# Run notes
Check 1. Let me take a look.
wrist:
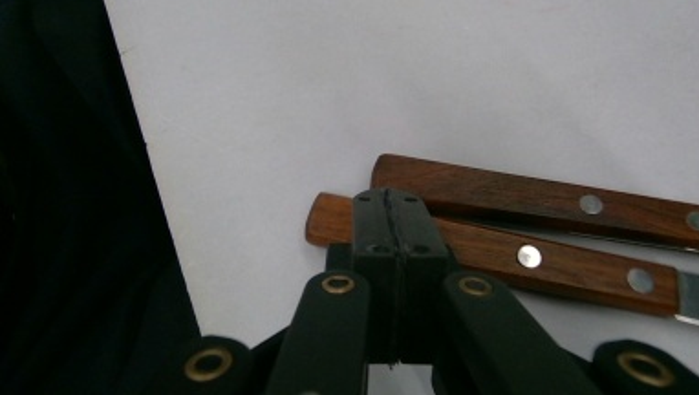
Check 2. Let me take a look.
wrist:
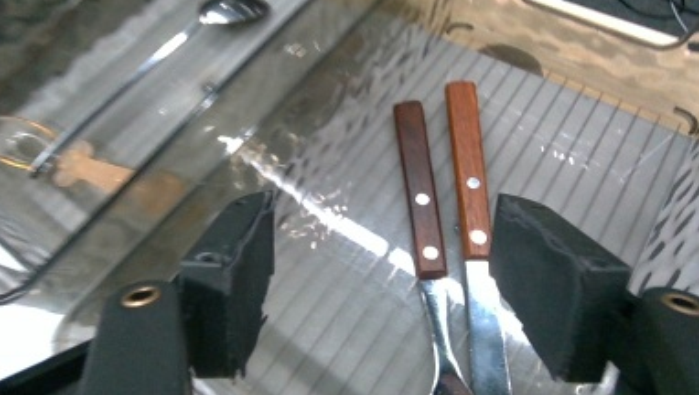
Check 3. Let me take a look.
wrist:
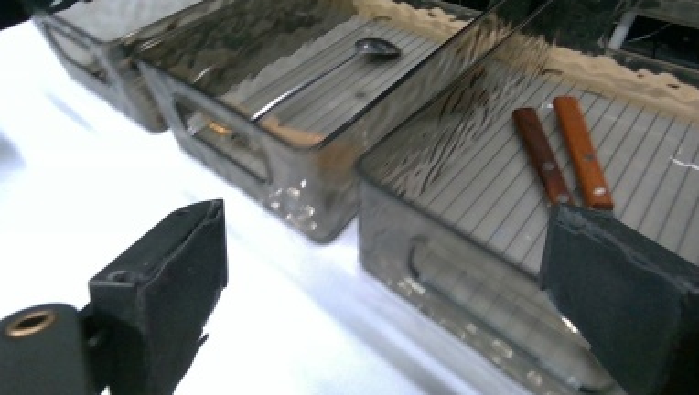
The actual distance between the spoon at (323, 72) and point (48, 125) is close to 9.2 inches.
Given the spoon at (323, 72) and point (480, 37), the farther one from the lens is the spoon at (323, 72).
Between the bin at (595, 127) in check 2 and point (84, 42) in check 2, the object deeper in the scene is point (84, 42) in check 2.
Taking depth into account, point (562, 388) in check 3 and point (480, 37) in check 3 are 8.3 inches apart.
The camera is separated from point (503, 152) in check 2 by 8.4 inches.
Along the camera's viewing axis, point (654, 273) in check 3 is 2.6 inches out.
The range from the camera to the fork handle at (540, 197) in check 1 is 4.4 inches.
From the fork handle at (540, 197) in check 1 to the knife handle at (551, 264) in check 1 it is 0.8 inches.
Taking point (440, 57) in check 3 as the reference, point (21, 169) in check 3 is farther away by 2.4 inches.
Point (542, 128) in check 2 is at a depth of 8.5 inches.
